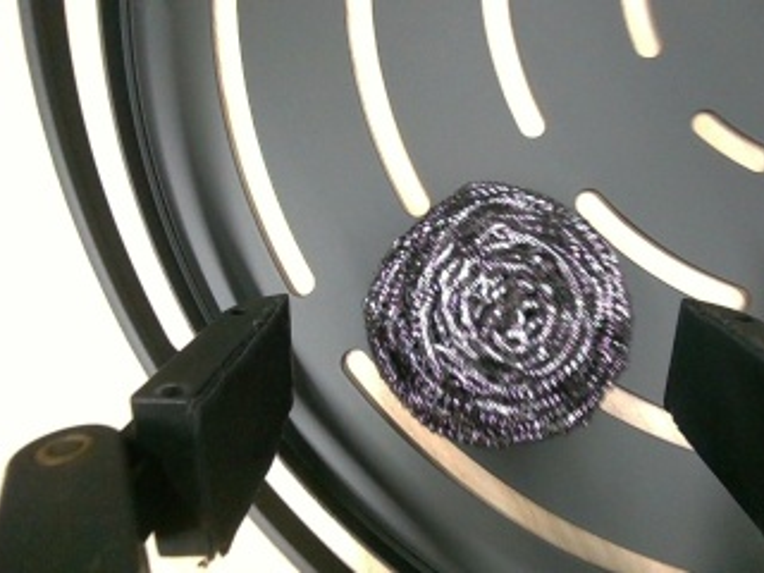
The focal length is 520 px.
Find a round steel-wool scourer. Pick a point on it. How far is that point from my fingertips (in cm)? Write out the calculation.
Where the fingertips would meet: pixel (469, 316), depth ≈ 11.2 cm
Round steel-wool scourer: pixel (497, 304), depth ≈ 11.1 cm
Forward = object depth - fingertip depth = 11.1 - 11.2 = -0.1 cm
Right of the fingertips ≈ 0.6 cm
Down from the fingertips ≈ -0.3 cm
Total distance = sqrt(forward^2 + right^2 + down^2) = sqrt((-0.1)^2 + 0.6^2 + (-0.3)^2) = 0.7 cm
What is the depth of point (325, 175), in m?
0.153
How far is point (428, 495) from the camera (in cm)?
14.9
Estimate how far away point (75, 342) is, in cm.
15.6
